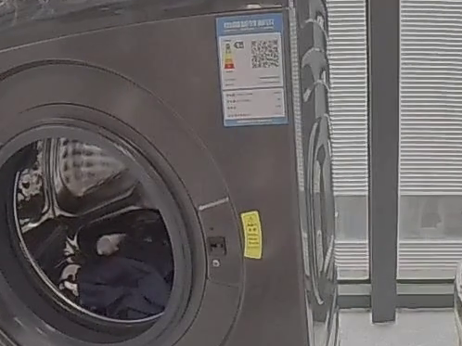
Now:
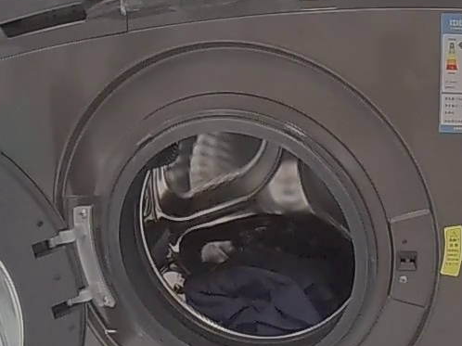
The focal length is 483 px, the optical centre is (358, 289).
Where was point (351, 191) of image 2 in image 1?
[161, 184]
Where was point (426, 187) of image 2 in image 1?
[222, 177]
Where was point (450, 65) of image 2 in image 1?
[227, 64]
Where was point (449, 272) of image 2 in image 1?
[252, 255]
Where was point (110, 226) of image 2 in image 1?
out of view
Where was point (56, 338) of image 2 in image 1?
out of view
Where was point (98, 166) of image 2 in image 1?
out of view
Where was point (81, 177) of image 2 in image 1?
out of view
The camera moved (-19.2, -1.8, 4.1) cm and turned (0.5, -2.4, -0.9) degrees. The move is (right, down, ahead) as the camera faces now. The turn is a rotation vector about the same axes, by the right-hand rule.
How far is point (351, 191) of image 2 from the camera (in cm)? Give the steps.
In image 1: (161, 184)
Lens distortion: too large to triangulate
Estimated depth ≈ 48.4 cm
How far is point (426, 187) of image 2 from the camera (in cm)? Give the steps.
In image 1: (222, 177)
Lens distortion: too large to triangulate
Estimated depth ≈ 47.2 cm
